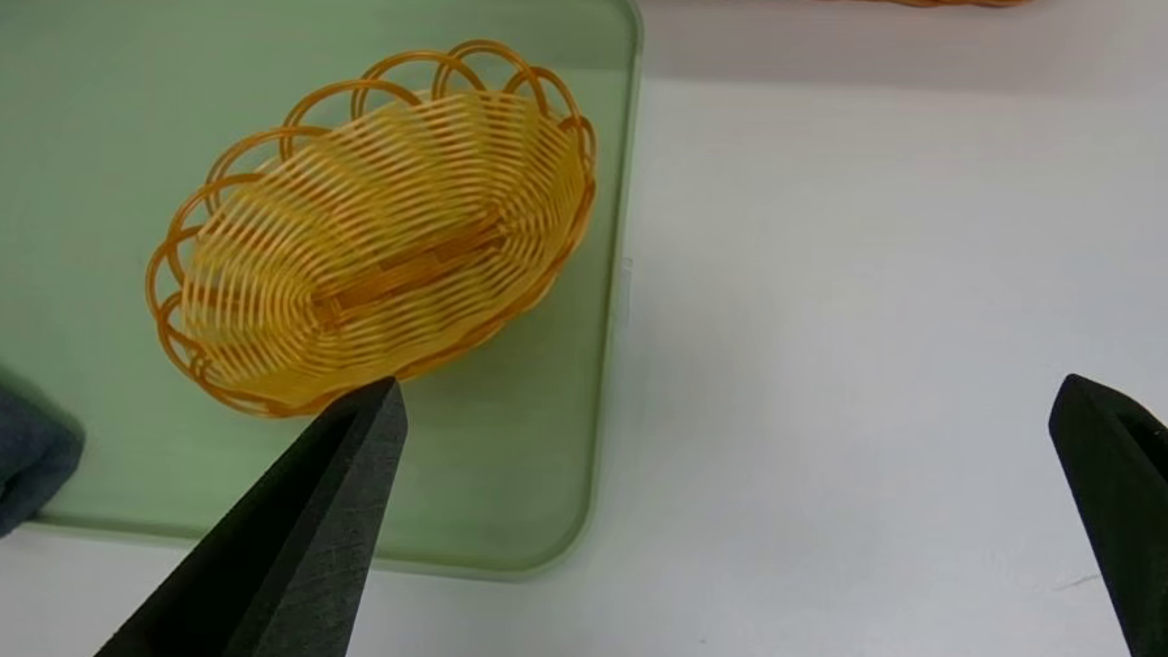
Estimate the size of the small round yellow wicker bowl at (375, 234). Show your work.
True size ~ 18.3 cm
Edges: (157, 326), (592, 131)
Apparent size = sqrt((592 - 157)**2 + (326 - 131)**2) = 477 px
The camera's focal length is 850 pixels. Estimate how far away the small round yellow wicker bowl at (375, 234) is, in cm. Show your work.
Distance from the camera = focal length * true size / apparent size = 850 * 18.3 / 477 = 32.6 cm
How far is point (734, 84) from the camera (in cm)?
37.6
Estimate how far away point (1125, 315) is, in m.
0.35
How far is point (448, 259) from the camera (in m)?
0.35
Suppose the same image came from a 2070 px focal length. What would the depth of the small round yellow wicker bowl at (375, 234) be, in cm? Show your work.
Distance from the camera = focal length * true size / apparent size = 2070 * 18.3 / 477 = 79.4 cm
